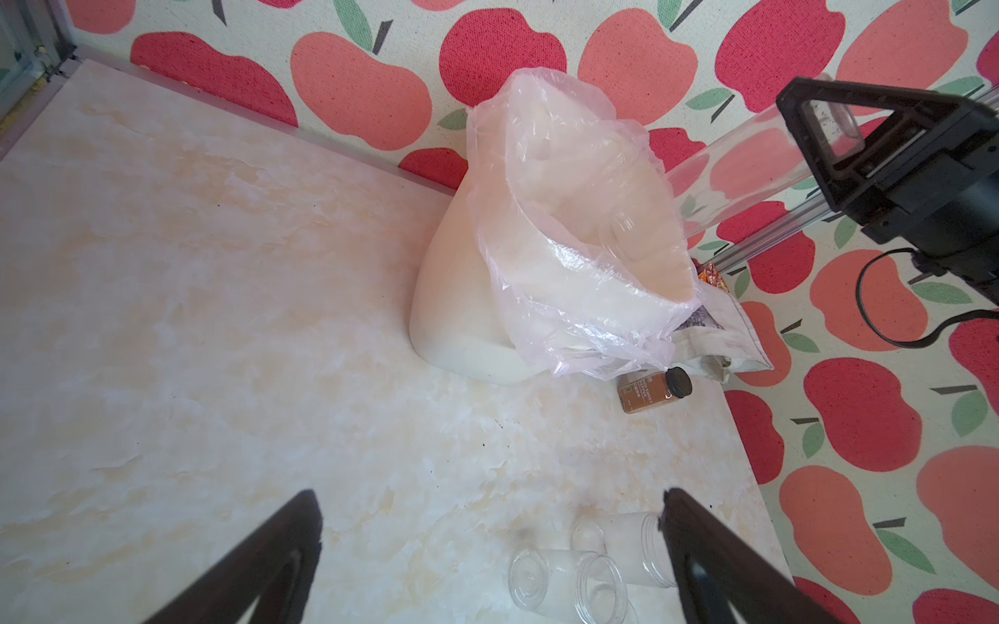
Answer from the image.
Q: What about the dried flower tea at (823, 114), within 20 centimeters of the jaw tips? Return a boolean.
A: False
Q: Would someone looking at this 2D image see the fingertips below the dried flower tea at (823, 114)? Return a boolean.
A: True
